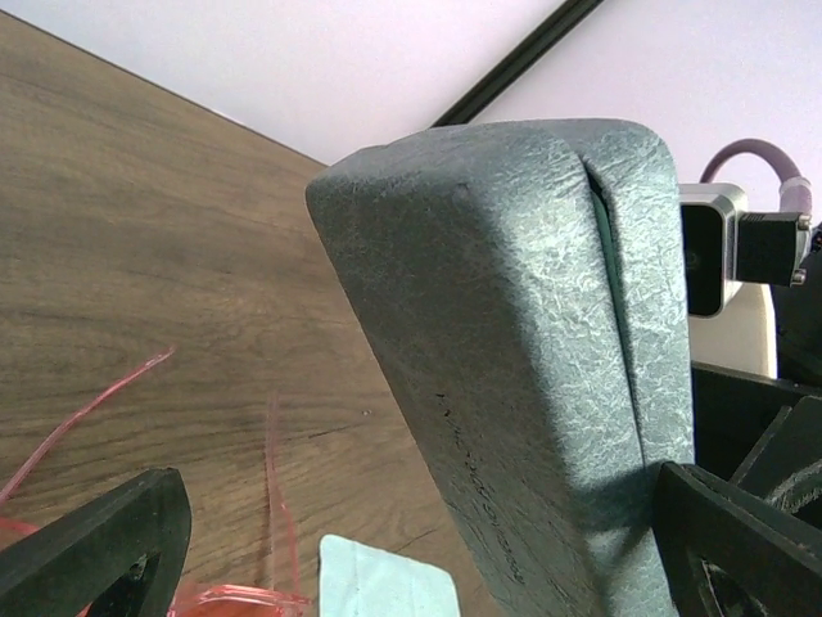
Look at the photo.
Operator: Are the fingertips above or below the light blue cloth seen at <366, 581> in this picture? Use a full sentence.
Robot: In the picture, the fingertips are above the light blue cloth seen at <366, 581>.
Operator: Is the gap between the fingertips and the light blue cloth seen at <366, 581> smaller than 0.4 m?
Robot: Yes.
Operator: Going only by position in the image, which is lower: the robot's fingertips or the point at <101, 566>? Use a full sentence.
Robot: In the image, the point at <101, 566> appears lower than the robot's fingertips.
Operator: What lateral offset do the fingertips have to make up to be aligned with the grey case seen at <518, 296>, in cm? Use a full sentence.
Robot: In the left-right direction, the grey case seen at <518, 296> is displaced from the claw by 1.3 cm right.
